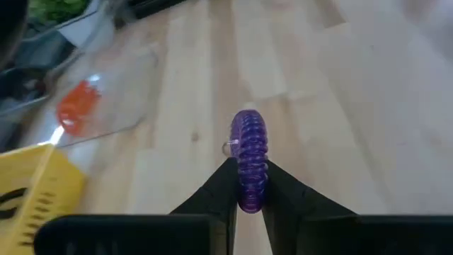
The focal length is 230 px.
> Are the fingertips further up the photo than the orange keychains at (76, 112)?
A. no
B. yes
A
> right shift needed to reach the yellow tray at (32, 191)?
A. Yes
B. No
B
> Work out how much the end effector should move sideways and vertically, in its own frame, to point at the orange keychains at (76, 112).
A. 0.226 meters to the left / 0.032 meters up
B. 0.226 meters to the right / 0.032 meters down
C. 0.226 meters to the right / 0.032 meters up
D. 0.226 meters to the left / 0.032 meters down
D
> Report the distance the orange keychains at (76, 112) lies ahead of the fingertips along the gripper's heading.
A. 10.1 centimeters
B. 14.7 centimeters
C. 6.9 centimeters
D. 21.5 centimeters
D
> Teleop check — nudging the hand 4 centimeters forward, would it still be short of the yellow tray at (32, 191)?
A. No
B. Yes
B
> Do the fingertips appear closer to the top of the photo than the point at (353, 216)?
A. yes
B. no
A
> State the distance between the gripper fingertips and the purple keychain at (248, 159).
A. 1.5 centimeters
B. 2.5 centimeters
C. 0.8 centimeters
B
